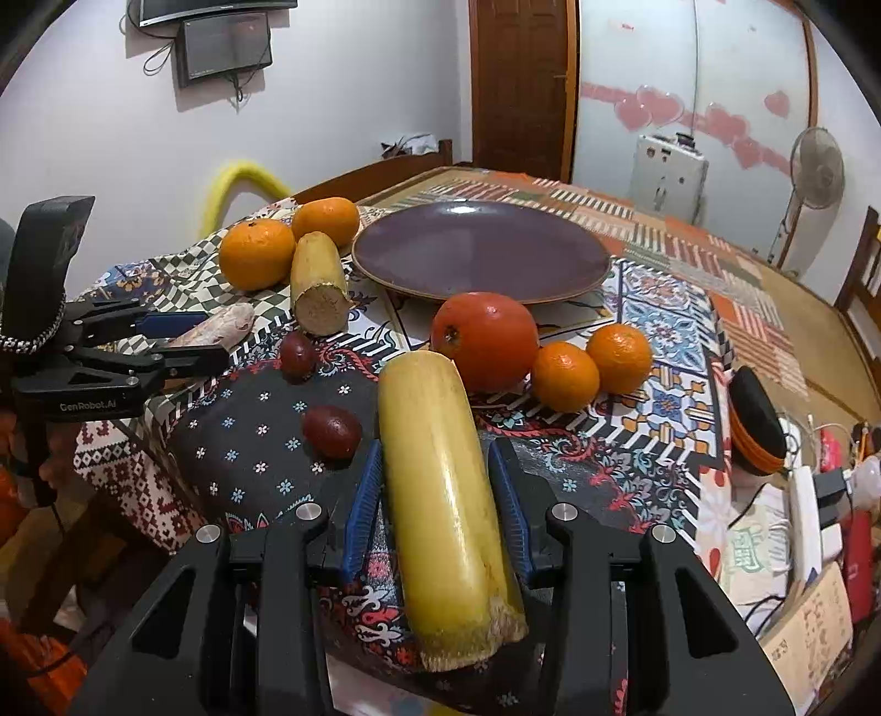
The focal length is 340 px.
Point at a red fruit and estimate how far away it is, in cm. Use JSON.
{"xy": [488, 334], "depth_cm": 13.8}
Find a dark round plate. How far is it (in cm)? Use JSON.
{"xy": [441, 249], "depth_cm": 26.5}
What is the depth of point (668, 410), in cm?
15.0
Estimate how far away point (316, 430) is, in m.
0.133
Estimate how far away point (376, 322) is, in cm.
20.9
